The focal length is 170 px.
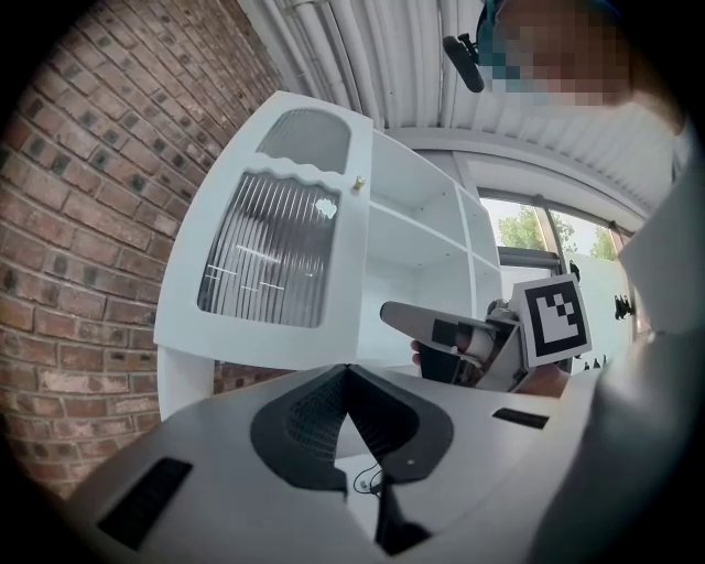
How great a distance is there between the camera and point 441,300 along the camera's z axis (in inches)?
21.28

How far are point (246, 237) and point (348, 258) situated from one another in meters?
0.167

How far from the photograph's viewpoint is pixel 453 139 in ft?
3.179

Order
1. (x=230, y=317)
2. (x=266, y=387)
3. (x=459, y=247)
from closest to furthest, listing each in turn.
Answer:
(x=266, y=387) → (x=230, y=317) → (x=459, y=247)

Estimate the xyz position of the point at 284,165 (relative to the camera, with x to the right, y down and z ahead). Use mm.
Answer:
(-121, -209, 256)

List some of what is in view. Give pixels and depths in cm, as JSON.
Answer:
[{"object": "door", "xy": [275, 252], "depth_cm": 24.7}]

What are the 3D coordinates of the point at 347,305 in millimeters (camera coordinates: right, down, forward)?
(-5, 38, 247)

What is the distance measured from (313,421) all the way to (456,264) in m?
0.587

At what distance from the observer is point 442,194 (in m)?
0.598

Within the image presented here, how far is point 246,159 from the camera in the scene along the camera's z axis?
9.10 inches

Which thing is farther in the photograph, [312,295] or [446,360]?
[312,295]

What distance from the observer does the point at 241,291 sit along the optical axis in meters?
0.220

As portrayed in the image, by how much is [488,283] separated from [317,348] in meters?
0.756

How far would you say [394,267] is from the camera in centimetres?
62.6

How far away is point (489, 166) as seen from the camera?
1008 mm

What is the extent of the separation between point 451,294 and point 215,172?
68.1cm

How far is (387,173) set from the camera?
569 mm

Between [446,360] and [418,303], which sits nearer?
[446,360]
